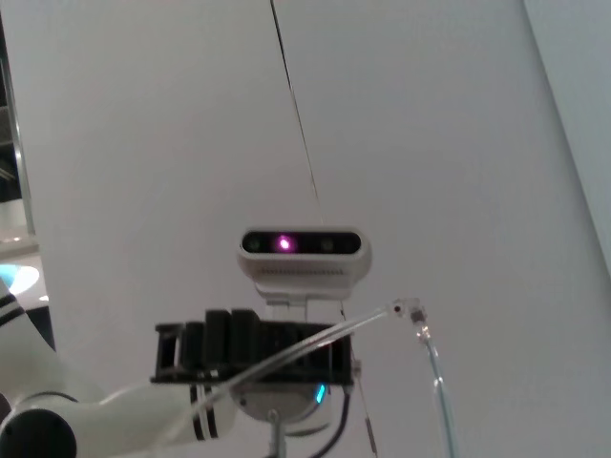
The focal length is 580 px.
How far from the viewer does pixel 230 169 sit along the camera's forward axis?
29.77 inches

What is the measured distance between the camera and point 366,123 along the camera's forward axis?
767 mm

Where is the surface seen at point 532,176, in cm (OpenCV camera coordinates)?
(29.2, -7.1, 77.2)

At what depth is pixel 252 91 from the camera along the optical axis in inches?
30.09

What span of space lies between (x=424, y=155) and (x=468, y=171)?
6.2 cm

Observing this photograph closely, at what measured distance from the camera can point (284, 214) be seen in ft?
2.477

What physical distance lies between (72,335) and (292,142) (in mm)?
373

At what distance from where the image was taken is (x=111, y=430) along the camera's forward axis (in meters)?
0.410

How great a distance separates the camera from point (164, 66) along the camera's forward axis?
0.762 metres

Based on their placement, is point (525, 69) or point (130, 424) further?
point (525, 69)

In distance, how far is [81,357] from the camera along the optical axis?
73.2 centimetres

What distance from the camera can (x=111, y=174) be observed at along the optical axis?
750 mm

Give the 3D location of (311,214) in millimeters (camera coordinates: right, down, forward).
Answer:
(0, -21, 757)

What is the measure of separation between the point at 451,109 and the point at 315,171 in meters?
0.199

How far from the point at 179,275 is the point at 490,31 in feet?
1.714

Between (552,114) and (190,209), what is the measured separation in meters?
0.496

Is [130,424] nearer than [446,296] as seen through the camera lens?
Yes

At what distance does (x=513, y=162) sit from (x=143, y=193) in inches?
19.17

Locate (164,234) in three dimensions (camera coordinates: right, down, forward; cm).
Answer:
(-19.0, 0.5, 74.7)

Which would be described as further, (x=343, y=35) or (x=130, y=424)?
(x=343, y=35)

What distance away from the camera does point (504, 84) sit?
2.552 ft
